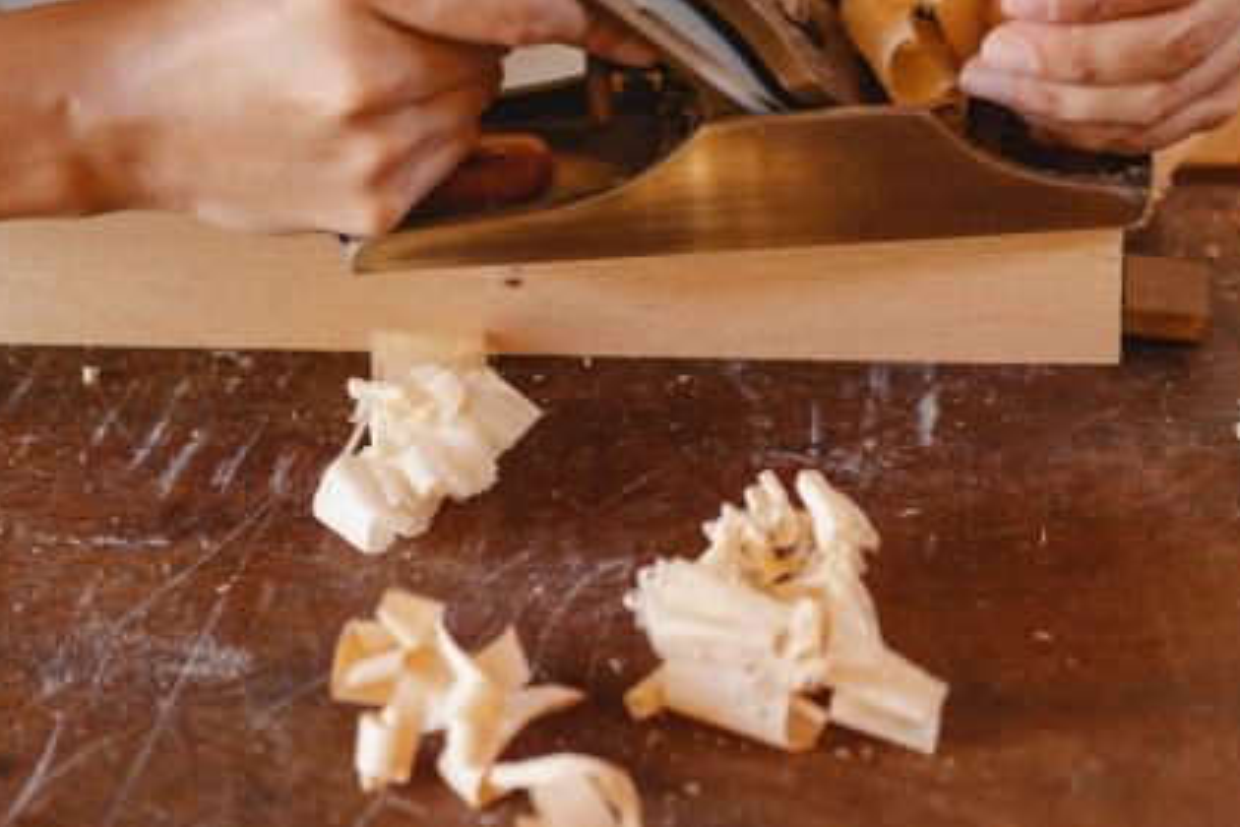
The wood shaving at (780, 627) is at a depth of 54 cm.
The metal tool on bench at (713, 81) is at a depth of 60 cm.
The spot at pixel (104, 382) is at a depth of 65 cm.
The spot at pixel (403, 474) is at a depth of 59 cm.
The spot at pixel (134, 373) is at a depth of 66 cm.
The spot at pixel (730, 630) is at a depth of 53 cm.
